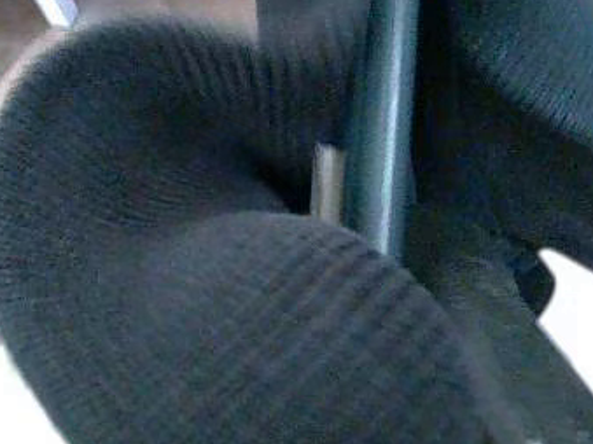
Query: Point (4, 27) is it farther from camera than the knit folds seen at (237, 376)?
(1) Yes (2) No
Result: 1
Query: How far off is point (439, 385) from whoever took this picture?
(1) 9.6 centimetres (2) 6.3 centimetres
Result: 2
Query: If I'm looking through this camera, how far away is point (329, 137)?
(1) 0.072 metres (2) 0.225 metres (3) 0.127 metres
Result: 1
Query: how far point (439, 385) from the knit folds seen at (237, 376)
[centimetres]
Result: 1.8 centimetres.
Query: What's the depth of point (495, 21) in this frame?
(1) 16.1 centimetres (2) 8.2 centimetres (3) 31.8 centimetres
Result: 2
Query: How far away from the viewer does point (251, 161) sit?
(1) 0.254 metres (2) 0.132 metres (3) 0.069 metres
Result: 3
